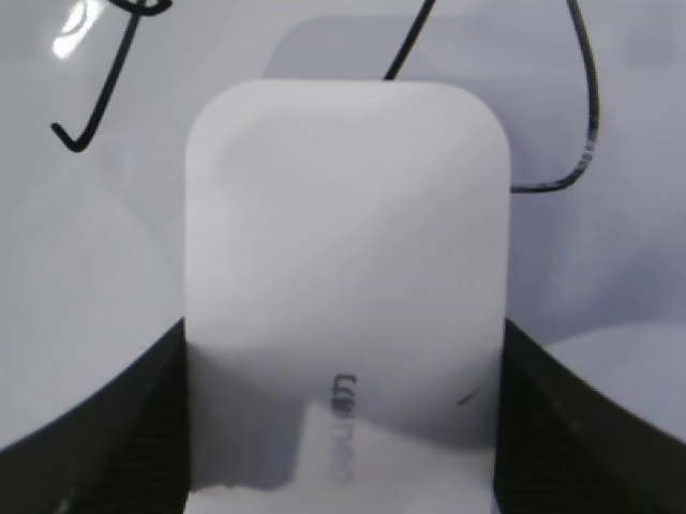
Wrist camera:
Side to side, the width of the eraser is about 6 centimetres.
